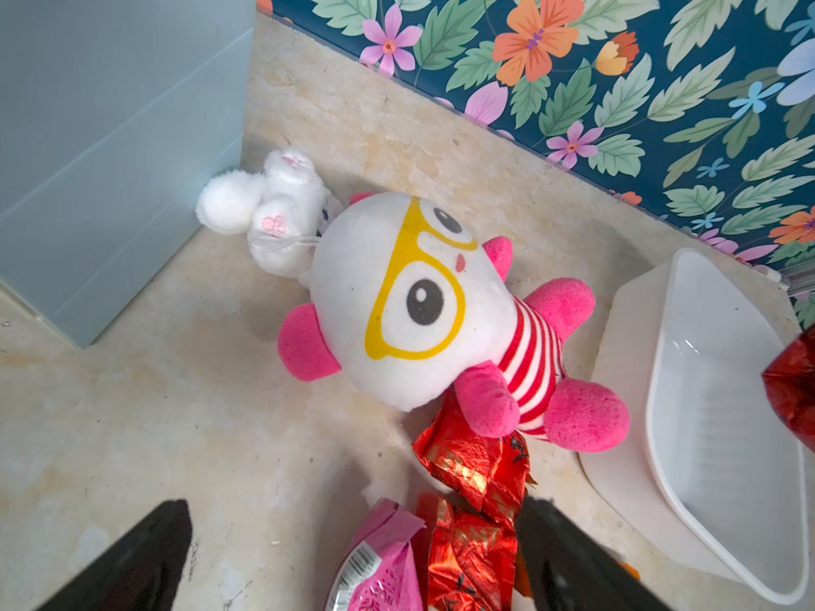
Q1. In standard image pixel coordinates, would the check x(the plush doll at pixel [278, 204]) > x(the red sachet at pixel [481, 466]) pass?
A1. No

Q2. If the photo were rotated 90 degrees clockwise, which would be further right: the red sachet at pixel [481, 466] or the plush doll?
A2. The plush doll

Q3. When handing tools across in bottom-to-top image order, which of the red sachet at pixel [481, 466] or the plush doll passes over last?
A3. The plush doll

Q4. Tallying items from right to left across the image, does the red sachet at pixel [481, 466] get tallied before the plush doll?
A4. Yes

